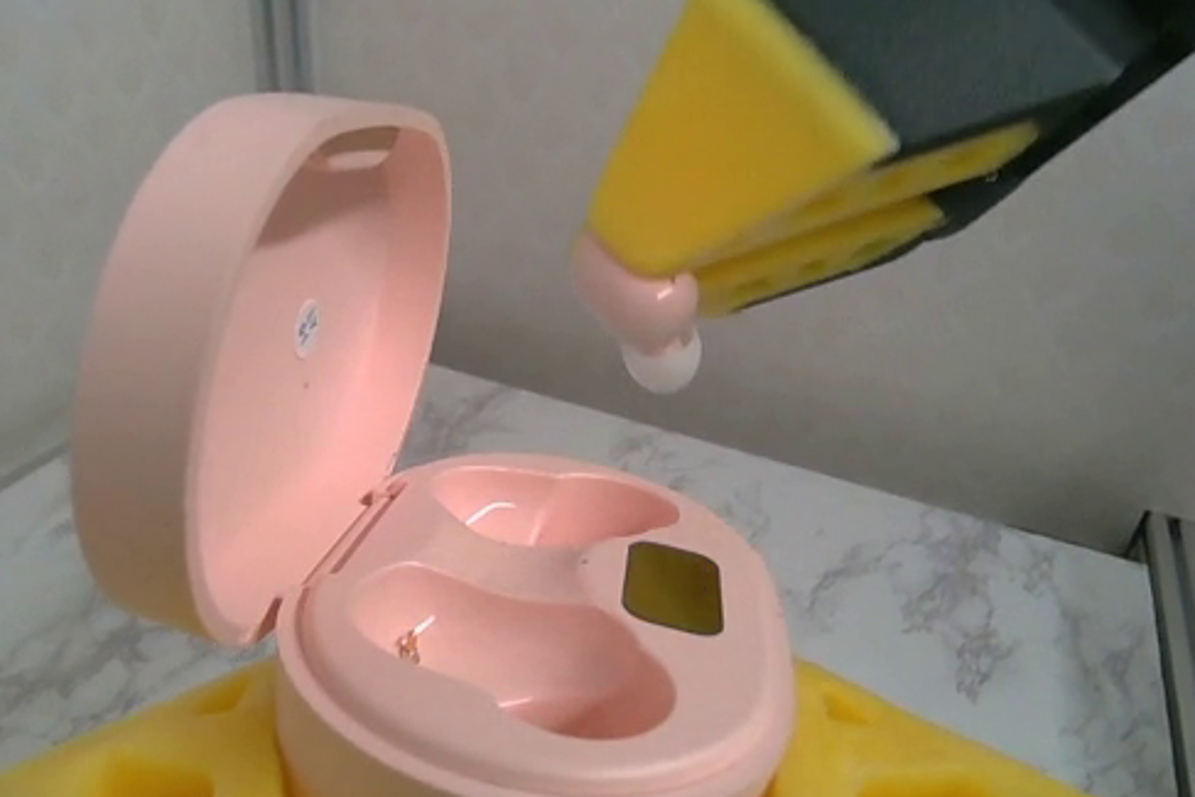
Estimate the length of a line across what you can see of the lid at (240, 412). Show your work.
Physical span ≈ 3.7 cm
Edge pixels: (186, 629), (320, 96)
Span in pixels = √((320 - 186)² + (629 - 96)²) = 550 px
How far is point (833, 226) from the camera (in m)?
0.154
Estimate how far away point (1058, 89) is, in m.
0.121
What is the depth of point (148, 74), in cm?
69.3
